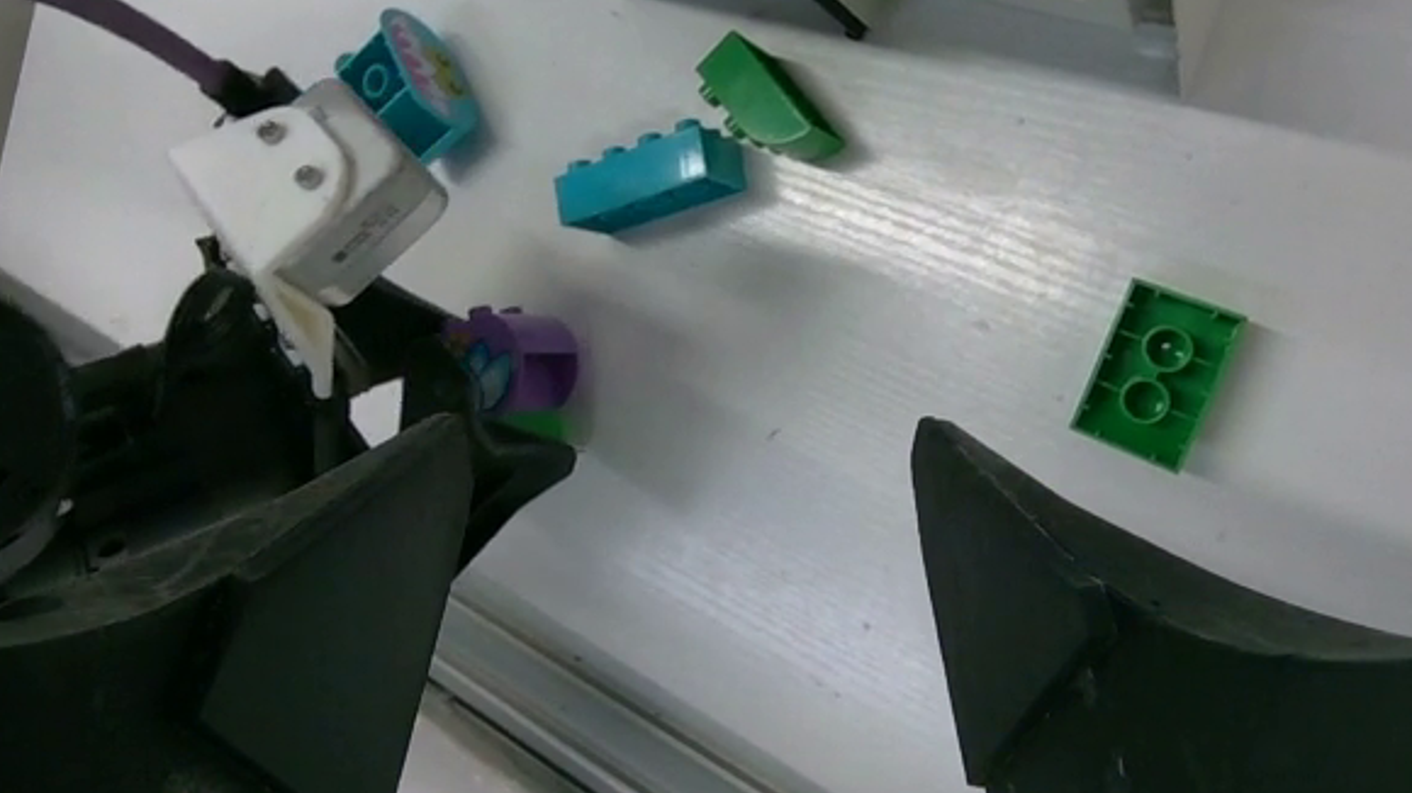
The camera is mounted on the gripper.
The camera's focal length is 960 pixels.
Query: Which side of the round teal lego seen at (415, 88) would you tap to send it toward the middle of the picture, left or right?
1) left
2) right
Result: 1
Query: A scanner reads this picture one horizontal line at a time, beginning with the bottom line. Which of the green square lego seen at (1160, 373) or the green sloped lego seen at (770, 98) does it reach first?
1) the green sloped lego
2) the green square lego
Result: 2
Query: Seen from the reverse side of a transparent slide of this photo, which side of the teal brick seen at (648, 178) is the green square lego seen at (1160, 373) on: left or right?
1) right
2) left
Result: 2
Query: Should someone behind the camera, looking the same way, grab the green square lego seen at (1160, 373) with their left or right hand if they want to reach across their body?
1) left
2) right
Result: 1
Query: Sorting the teal brick seen at (648, 178) and the round teal lego seen at (415, 88) by pixel x in descending order, which comes first, the teal brick seen at (648, 178) or the round teal lego seen at (415, 88)?
1) the round teal lego
2) the teal brick
Result: 2
